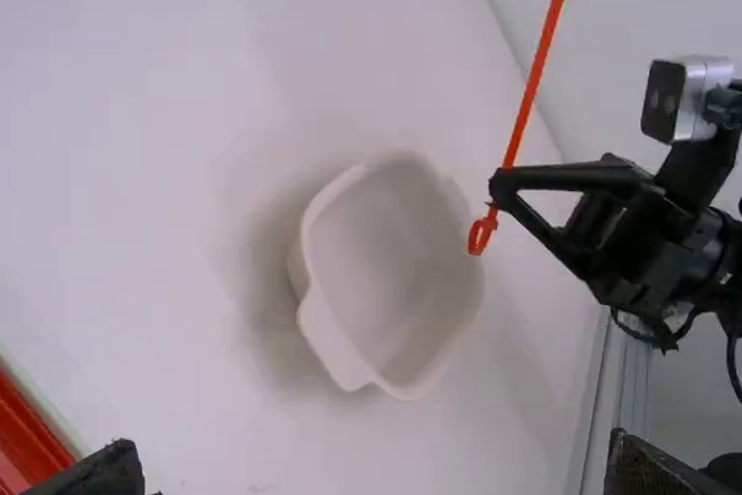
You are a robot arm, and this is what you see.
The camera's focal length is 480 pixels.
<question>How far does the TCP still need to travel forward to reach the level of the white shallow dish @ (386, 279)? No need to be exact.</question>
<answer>27 centimetres</answer>
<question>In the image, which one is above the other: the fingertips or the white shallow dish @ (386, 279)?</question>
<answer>the white shallow dish @ (386, 279)</answer>
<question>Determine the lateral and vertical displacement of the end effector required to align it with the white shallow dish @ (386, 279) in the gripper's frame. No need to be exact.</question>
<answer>right by 1 centimetre, down by 8 centimetres</answer>
